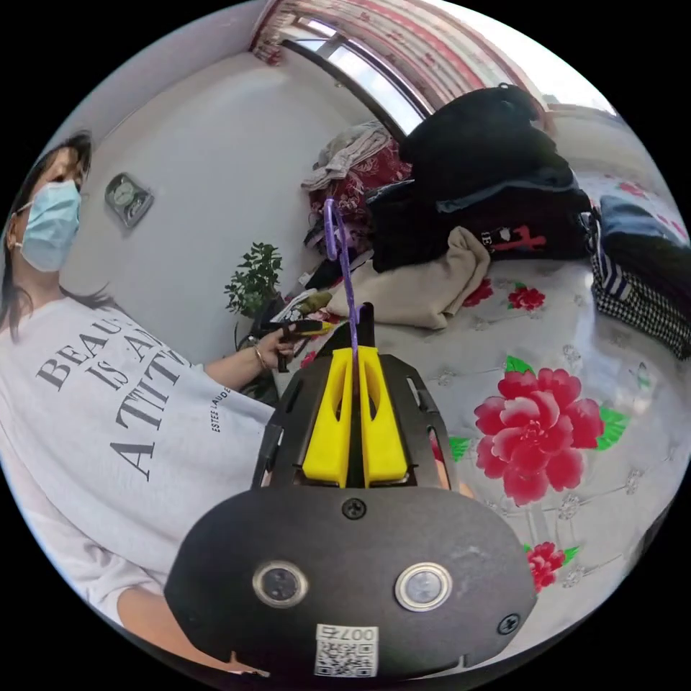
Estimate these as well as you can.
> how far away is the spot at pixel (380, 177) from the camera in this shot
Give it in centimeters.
103.4 centimeters
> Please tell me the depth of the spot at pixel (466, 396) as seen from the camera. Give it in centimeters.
31.7 centimeters
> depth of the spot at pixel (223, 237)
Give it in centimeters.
114.9 centimeters
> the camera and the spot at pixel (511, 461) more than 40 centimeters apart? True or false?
False
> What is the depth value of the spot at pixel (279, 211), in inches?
50.2 inches
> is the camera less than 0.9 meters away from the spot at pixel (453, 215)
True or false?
True
